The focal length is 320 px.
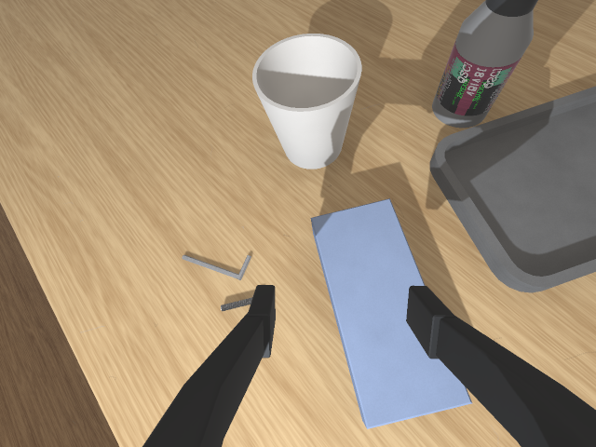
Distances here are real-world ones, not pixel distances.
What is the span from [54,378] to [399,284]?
81.1 centimetres

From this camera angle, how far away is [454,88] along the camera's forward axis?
0.256 m

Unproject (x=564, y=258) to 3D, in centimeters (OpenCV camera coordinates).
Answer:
(19.0, 2.5, 22.5)

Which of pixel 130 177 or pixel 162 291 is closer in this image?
pixel 162 291

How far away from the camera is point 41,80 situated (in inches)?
14.69

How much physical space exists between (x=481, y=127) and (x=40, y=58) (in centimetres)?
50.6

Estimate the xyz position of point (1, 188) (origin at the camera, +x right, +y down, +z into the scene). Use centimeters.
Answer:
(-29.1, -3.4, 31.0)

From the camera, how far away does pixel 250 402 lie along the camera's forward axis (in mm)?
210

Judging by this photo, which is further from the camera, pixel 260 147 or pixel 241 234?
pixel 260 147

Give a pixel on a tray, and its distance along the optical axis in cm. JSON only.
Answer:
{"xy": [527, 191], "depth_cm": 24.9}

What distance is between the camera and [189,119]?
322 millimetres

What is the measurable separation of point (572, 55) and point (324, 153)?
270 millimetres

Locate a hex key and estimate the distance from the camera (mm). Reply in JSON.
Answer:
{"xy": [220, 269], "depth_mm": 247}

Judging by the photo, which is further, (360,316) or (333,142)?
(333,142)

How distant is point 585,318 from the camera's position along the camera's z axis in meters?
0.210

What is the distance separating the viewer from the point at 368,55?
334 millimetres

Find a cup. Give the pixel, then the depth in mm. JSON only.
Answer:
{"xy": [308, 85], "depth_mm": 267}

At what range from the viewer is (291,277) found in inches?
9.55

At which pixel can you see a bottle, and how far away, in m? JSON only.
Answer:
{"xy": [483, 60], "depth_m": 0.225}

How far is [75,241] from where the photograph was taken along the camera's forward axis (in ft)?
0.904

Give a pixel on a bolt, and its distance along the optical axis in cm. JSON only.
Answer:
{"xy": [236, 304], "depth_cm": 23.2}

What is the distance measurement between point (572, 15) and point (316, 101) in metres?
0.295

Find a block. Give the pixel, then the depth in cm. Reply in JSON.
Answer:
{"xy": [378, 314], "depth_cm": 19.4}
